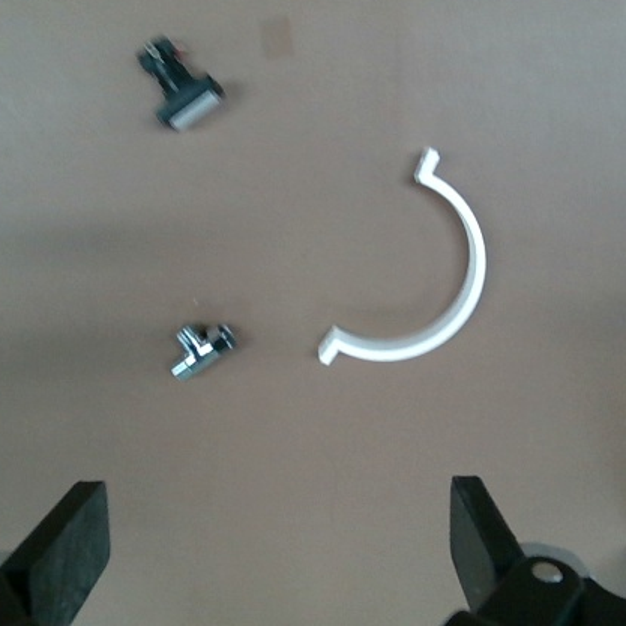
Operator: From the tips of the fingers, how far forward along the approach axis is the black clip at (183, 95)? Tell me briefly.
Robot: Looks like 28.0 cm.
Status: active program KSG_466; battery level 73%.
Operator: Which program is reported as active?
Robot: Program KSG_466
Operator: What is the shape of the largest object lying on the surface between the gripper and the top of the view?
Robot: A curved, C-like arc
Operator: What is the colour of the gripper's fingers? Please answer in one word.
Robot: Black
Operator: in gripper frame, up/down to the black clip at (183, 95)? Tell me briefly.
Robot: Looks like 16.9 cm up.
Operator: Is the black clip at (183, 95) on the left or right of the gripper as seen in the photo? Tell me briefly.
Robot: The black clip at (183, 95)? left.
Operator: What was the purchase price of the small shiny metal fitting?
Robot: The price of the metal fitting cannot be determined from the photo.
